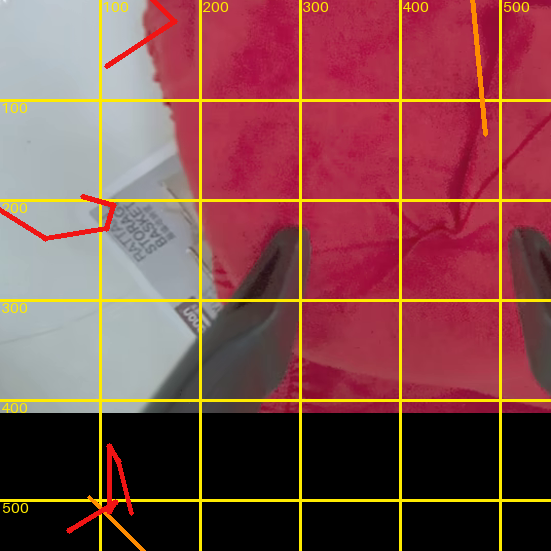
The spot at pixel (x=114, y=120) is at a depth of 14.6 centimeters.
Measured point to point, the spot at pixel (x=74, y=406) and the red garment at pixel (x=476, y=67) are 14.3 centimeters apart.
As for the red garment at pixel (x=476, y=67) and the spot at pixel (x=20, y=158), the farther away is the spot at pixel (x=20, y=158).
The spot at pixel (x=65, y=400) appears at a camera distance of 15.3 centimeters.
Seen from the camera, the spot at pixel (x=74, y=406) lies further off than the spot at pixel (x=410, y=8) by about 3.7 centimeters.
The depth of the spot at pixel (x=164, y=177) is 14.9 centimeters.
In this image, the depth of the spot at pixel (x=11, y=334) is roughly 15.0 centimeters.
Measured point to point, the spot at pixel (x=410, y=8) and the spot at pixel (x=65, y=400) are 14.1 centimeters apart.
